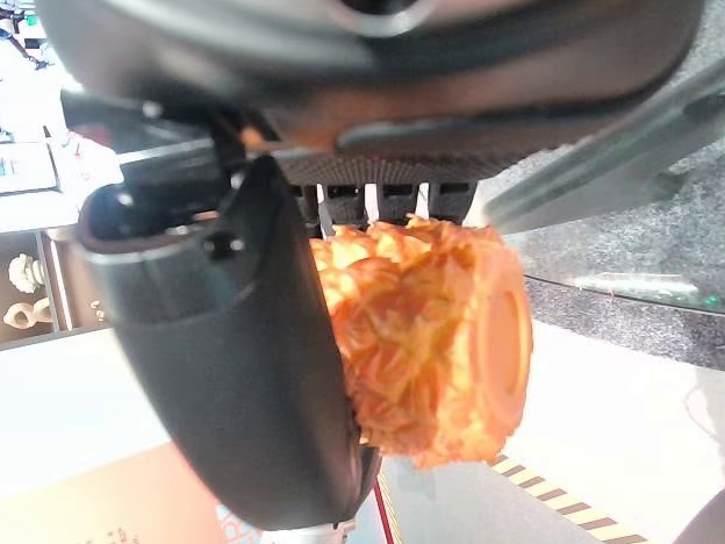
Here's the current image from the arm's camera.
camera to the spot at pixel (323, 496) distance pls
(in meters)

0.087

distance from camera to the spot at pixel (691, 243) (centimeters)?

50.5

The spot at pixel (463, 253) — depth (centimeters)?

10.9

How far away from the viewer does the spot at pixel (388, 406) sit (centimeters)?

9.9

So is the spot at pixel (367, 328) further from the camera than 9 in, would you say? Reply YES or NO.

NO.

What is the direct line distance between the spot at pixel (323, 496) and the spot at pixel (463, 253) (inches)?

3.1

